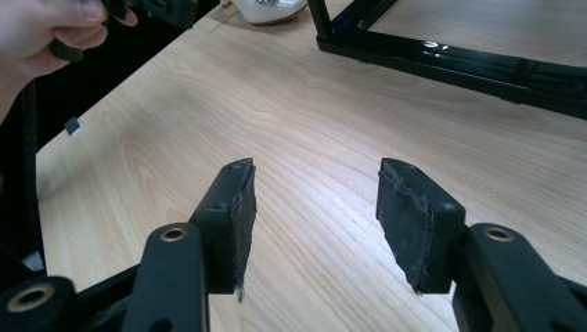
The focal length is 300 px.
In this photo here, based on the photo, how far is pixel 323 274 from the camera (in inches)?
7.35

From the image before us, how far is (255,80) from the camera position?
1.122ft

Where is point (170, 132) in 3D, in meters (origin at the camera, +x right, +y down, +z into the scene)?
(-0.140, -0.039, 0.346)

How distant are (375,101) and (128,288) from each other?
230 mm

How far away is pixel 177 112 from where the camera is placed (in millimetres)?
366

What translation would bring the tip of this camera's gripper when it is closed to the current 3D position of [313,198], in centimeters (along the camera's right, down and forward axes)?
(0.6, 1.8, 10.9)

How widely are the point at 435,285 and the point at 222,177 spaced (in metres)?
0.06

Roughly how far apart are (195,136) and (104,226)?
12.5 centimetres

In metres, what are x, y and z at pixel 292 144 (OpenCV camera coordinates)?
(0.000, -0.018, 0.261)

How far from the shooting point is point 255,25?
1.393 ft

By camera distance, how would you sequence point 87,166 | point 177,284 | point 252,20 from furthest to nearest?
point 252,20 > point 87,166 > point 177,284

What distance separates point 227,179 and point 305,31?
0.33m

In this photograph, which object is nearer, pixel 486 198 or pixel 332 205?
pixel 486 198

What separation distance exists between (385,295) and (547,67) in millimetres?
183

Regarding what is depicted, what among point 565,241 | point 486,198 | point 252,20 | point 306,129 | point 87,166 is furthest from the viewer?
point 252,20

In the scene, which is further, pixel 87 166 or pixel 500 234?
pixel 87 166

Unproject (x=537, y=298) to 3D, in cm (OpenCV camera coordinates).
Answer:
(4.1, 2.2, 5.0)

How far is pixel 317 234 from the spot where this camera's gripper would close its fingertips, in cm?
10.0

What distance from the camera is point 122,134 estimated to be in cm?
38.7

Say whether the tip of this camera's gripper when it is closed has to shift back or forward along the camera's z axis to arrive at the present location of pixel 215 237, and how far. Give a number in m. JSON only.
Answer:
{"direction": "back", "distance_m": 0.039}

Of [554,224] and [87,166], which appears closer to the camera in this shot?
[554,224]

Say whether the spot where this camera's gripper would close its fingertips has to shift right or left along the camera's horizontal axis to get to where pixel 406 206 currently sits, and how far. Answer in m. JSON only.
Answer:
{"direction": "right", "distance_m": 0.022}

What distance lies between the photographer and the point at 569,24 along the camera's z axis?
0.741ft

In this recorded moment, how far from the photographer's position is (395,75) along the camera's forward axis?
0.864 ft

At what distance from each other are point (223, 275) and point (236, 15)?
1.572 feet

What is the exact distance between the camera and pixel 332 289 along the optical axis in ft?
0.59

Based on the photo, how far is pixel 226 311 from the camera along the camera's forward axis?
0.644 ft
